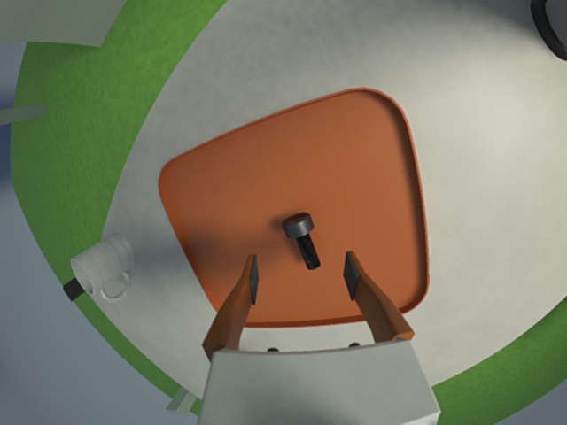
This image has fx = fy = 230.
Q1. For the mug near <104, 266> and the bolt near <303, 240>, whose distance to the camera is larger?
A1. The mug

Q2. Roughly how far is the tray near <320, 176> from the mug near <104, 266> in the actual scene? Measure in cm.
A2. Approx. 35.6 centimetres

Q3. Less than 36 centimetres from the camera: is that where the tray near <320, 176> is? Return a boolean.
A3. True

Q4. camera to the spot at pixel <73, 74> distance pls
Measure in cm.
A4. Approx. 114.3 centimetres

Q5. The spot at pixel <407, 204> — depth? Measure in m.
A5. Approx. 0.212 metres

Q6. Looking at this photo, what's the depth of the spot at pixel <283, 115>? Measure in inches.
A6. Approx. 8.5 inches

